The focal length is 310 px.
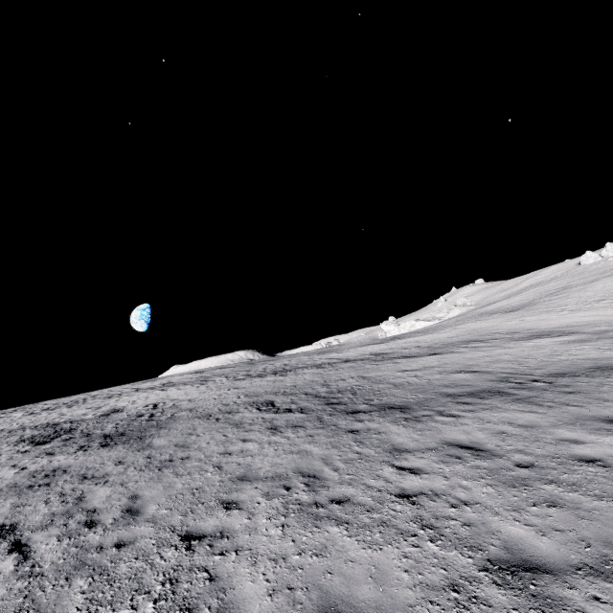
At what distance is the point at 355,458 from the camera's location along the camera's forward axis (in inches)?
319

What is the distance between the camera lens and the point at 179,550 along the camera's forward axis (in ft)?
17.5

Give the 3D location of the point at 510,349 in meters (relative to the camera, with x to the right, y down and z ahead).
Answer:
(14.36, 3.01, 21.62)

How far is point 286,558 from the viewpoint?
4.80 meters

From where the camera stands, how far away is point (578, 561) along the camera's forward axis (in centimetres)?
412

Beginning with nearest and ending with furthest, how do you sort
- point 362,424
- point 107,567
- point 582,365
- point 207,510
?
point 107,567, point 207,510, point 362,424, point 582,365

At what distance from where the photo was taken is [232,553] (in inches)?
200

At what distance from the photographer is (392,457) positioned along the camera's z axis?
7891 millimetres

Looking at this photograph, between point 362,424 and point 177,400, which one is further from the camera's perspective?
point 177,400

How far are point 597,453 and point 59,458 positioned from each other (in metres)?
17.0

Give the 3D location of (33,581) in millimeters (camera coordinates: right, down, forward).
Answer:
(-4468, 4499, 5008)

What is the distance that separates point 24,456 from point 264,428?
10.9m

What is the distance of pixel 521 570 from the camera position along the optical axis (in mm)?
4090

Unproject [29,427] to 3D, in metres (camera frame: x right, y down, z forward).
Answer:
(-20.94, 9.15, 23.14)

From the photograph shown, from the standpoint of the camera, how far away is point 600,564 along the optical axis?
4.04 m

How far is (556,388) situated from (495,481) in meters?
8.20

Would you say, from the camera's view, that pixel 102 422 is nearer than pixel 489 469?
No

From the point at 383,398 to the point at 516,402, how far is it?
16.4 feet

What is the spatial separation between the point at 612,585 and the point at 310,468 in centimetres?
550

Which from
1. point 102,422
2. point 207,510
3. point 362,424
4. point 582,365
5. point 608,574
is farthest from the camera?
point 102,422

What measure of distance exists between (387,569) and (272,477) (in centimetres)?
386

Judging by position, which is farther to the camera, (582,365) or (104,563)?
(582,365)

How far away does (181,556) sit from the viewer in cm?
515
